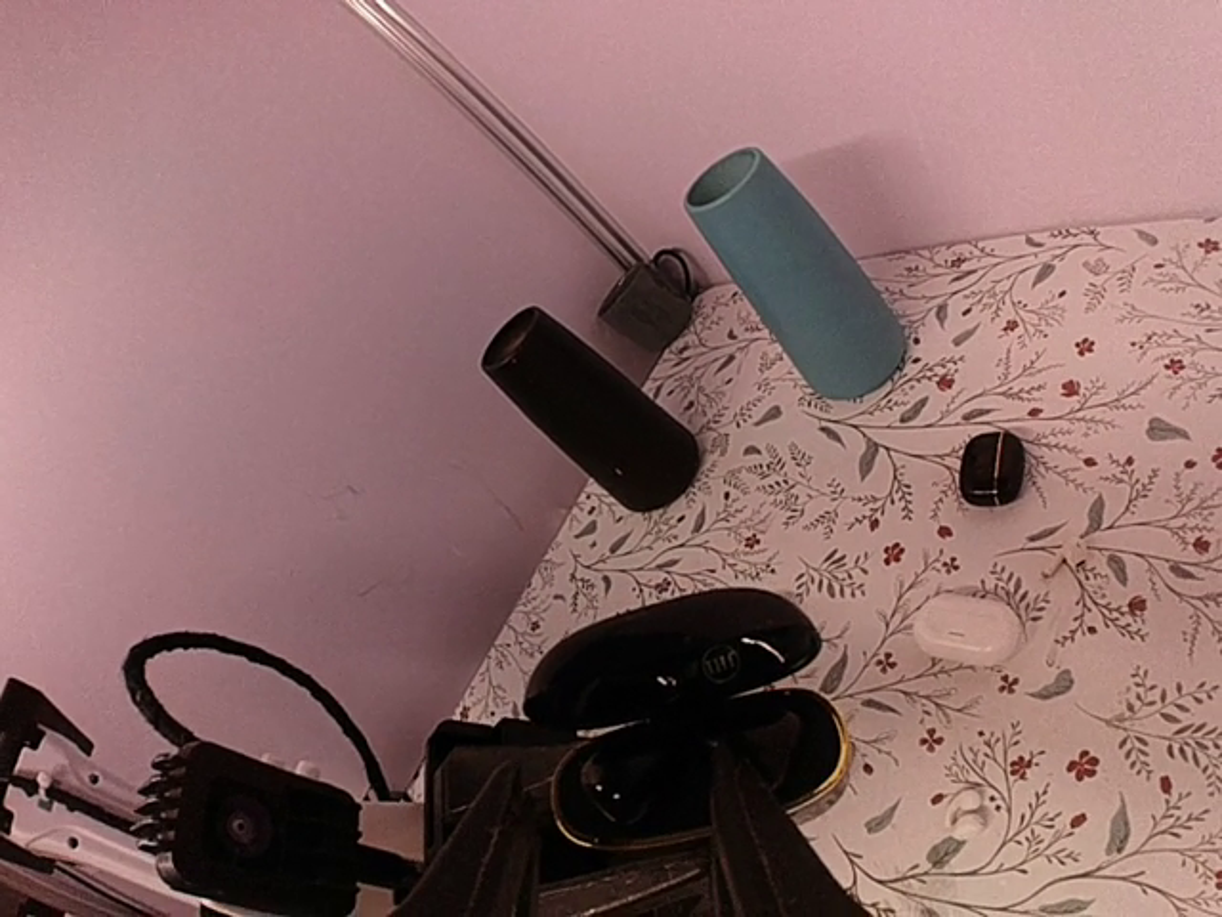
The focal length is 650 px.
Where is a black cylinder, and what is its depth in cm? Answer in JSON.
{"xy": [579, 400], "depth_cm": 54.6}
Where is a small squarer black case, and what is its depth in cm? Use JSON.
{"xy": [995, 459], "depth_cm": 37.2}
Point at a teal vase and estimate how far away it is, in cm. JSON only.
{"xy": [795, 272], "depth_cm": 44.5}
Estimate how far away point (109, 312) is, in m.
0.486
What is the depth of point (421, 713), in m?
0.695
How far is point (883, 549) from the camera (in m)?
0.424
